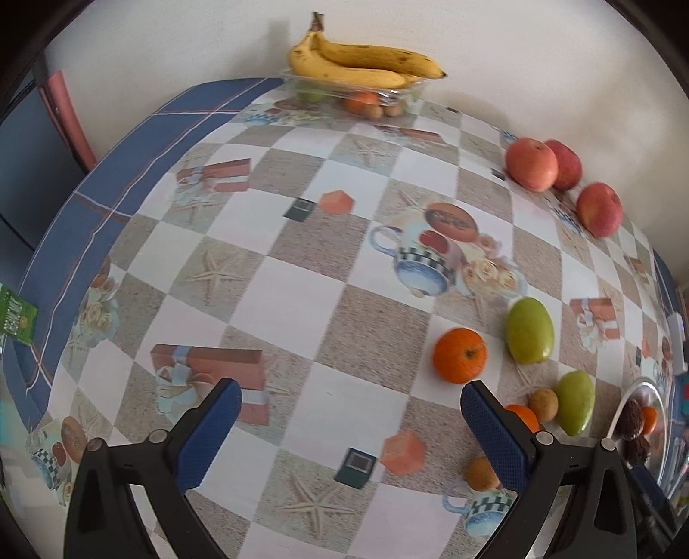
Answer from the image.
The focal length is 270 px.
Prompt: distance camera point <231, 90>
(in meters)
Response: 0.340 meters or so.

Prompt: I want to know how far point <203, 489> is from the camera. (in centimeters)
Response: Approximately 12.7 centimeters.

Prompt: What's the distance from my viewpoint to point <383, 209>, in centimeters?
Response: 22.0 centimeters from the camera.

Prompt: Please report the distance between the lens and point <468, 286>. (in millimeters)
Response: It's roughly 197 millimeters from the lens.

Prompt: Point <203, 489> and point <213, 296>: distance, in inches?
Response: It comes to 5.7 inches.

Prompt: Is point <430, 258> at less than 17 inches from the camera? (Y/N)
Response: Y.

